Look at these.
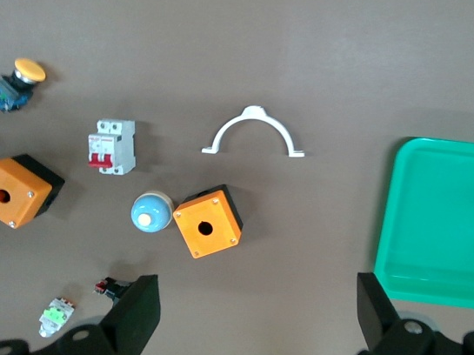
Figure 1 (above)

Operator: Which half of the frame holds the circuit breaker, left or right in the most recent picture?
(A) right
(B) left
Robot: B
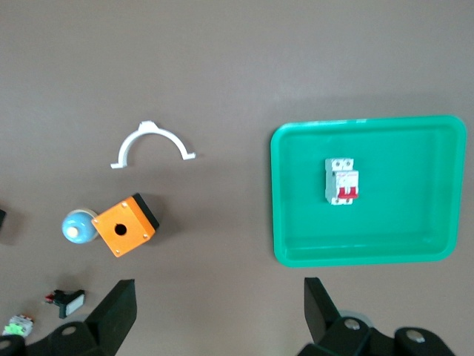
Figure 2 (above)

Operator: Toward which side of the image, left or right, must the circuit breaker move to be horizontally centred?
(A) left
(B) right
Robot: A
